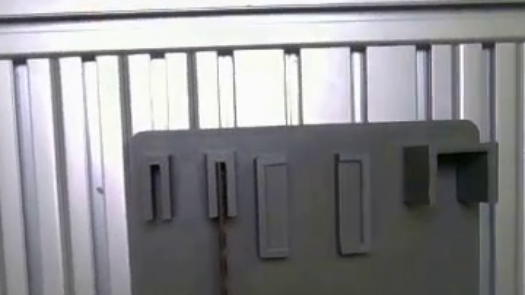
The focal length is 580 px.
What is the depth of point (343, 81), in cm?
33.9
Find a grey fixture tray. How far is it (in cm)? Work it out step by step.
Location: (353, 221)
Edges: (133, 277), (479, 277)
Span in the image = 479 - 133 = 346 px
Actual span ≈ 20.7 cm
Distance = focal length · actual span / span in the image = 580 · 20.7 / 346 = 34.7 cm
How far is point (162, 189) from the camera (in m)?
0.313
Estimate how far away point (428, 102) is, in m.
0.345
